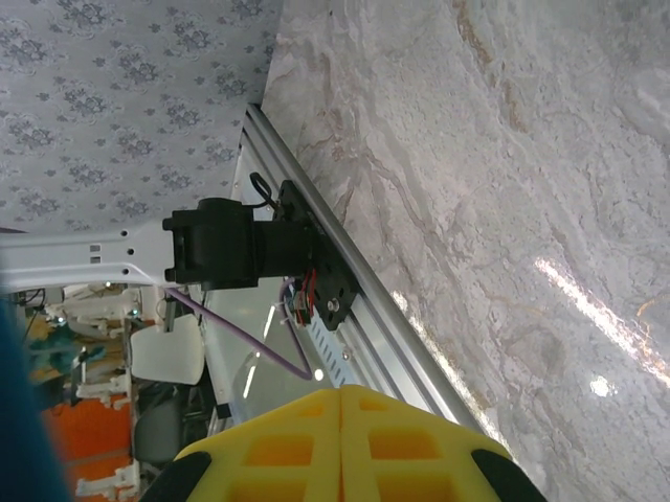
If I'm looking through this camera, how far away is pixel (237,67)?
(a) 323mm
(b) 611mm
(b) 611mm

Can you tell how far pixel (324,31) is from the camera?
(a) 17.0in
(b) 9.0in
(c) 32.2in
(a) 17.0in

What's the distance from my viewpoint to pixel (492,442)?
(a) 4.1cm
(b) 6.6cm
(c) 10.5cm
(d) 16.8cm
(b) 6.6cm

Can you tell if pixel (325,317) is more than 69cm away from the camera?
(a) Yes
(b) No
(b) No

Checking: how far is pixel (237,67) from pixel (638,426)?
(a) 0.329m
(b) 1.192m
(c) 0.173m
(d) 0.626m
(d) 0.626m

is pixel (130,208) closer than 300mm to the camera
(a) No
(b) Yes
(a) No

